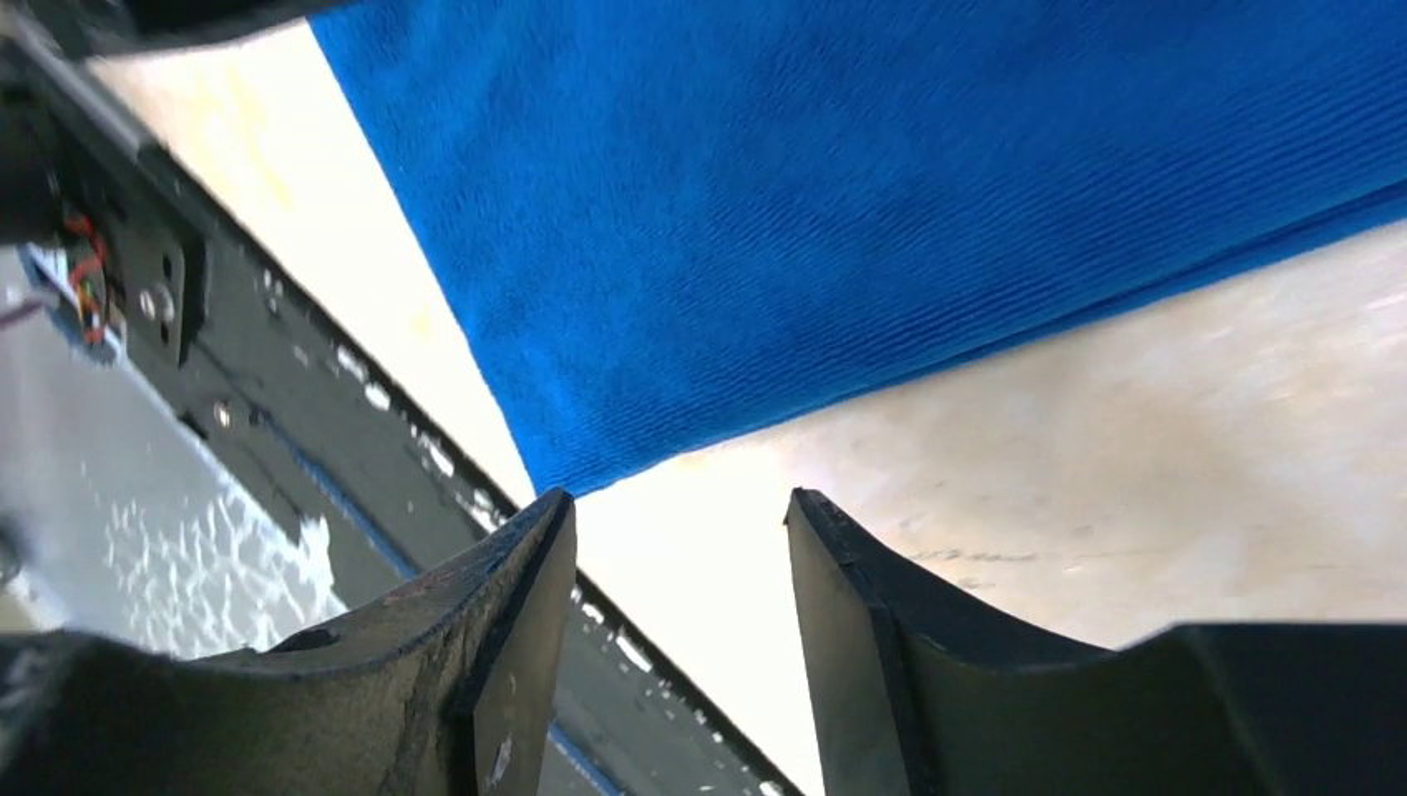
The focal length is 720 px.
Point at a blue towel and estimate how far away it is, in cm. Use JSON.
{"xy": [759, 203], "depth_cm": 15.3}
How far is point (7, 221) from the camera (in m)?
0.279
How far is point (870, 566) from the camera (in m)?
0.099
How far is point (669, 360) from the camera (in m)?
0.180
